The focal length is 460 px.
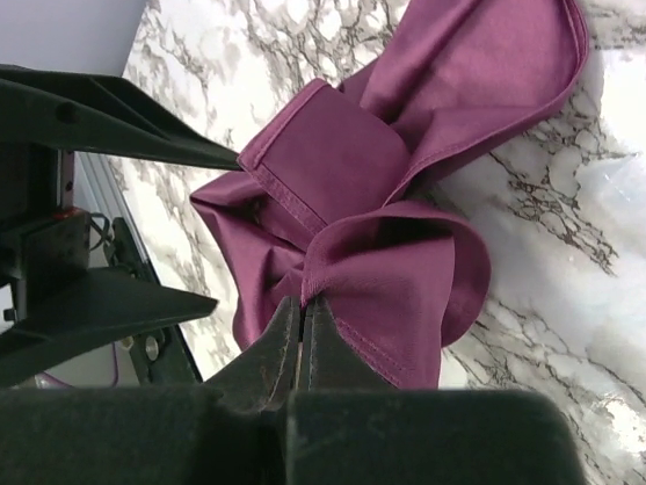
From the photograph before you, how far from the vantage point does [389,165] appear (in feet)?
0.758

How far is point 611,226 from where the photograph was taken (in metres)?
0.222

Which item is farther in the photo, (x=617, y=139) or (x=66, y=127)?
(x=617, y=139)

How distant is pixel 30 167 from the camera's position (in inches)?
8.05

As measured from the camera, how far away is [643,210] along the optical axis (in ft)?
0.697

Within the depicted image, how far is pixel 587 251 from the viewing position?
22.9 cm

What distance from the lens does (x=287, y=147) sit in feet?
0.732

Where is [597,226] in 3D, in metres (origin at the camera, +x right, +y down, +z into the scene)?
(0.138, -0.008, 0.226)

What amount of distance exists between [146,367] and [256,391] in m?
0.557

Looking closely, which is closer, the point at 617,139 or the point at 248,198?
the point at 617,139

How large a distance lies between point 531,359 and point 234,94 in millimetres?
339

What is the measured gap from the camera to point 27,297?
0.214m

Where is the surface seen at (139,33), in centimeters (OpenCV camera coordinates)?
(-22.8, -26.0, 56.5)

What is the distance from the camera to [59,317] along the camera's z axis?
21.7 centimetres

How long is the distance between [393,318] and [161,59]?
0.481m

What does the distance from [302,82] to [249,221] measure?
12.1cm

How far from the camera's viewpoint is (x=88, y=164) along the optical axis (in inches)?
27.40

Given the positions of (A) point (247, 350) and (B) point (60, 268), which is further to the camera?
(B) point (60, 268)

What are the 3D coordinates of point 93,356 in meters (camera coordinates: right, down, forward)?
(-0.358, 0.178, 0.705)

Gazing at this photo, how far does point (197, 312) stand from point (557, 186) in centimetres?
20.3

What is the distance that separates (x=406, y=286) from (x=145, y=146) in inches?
4.82

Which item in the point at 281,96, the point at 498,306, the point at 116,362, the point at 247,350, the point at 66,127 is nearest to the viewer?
the point at 247,350

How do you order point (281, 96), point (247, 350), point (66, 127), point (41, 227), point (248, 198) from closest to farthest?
point (247, 350)
point (66, 127)
point (41, 227)
point (248, 198)
point (281, 96)
